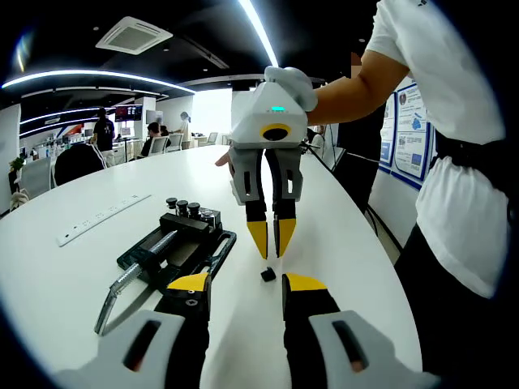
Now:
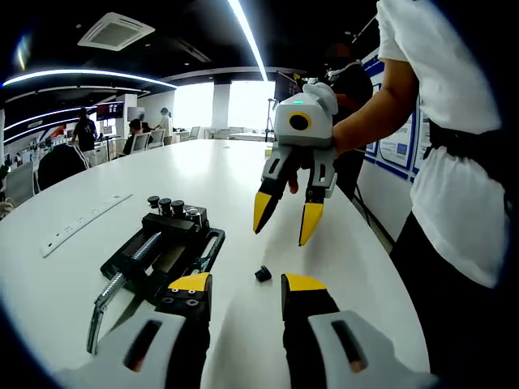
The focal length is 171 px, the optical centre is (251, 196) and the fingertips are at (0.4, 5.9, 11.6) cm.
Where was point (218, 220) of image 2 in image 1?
[231, 224]
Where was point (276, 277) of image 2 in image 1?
[278, 277]
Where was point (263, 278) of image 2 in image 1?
[268, 278]
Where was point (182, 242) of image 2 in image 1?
[195, 241]
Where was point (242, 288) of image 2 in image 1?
[248, 287]
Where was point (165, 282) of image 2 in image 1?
[176, 275]
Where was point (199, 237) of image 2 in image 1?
[212, 237]
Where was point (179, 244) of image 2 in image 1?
[193, 242]
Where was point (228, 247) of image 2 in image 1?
[238, 248]
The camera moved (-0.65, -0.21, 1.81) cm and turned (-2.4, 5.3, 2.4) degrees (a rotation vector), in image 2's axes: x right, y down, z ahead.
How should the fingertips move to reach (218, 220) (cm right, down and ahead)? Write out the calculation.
Same point in image 1: (231, 224)
Lens distortion: small
Corrected for the turn = (231, 224) rotated by (2.4, -5.3, -2.4) degrees = (216, 218)
Parallax in x = 216 - 218 = -2 px, too small to triangulate
Estimated depth ≈ 29.9 cm
Right of the camera ≈ -5.9 cm
Down from the camera ≈ 4.4 cm
From the fingertips = (right, down, depth) - fingertips = (-5.9, 4.4, 29.9) - (0.4, 5.9, 11.6) = (-6.3, -1.5, 18.3) cm
Between the fingers? no
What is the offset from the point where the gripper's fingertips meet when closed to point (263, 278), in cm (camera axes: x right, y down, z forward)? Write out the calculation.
Same point in image 1: (268, 278)
Lens distortion: too large to triangulate
Estimated depth ≈ 18.1 cm
Right of the camera ≈ 1.4 cm
Down from the camera ≈ 9.5 cm
From the fingertips = (right, down, depth) - fingertips = (1.4, 9.5, 18.1) - (0.4, 5.9, 11.6) = (1.0, 3.6, 6.5) cm
Between the fingers? no
